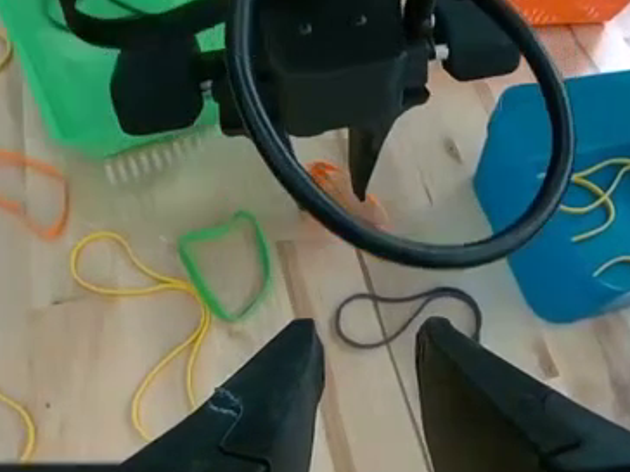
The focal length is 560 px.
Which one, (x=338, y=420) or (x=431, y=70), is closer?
(x=338, y=420)

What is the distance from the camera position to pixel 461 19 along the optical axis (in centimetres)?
24.9

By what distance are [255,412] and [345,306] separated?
240mm

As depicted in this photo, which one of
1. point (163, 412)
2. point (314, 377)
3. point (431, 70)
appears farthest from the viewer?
point (431, 70)

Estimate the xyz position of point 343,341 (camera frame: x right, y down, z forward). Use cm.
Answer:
(1.5, 5.6, 29.6)

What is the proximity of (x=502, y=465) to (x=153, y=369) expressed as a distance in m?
0.239

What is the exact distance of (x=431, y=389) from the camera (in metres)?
0.093

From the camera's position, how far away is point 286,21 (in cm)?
19.9

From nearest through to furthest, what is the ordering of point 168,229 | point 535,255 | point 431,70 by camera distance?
point 535,255
point 168,229
point 431,70

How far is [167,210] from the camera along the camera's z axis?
325mm

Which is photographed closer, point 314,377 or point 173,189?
point 314,377

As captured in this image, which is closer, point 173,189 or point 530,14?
point 173,189

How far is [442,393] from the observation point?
0.289 feet

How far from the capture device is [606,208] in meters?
0.352

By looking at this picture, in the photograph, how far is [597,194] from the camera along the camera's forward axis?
35.7cm

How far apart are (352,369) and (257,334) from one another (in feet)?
0.172

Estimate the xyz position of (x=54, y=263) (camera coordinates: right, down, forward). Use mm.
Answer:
(-139, 15, 302)

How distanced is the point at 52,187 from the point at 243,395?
29.2 centimetres

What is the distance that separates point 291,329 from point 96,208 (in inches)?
9.97

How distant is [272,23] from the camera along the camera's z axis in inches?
7.80

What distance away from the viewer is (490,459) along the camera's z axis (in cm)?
7.1

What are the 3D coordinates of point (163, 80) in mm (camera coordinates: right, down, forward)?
(-65, -67, 244)

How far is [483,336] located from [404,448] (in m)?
0.077
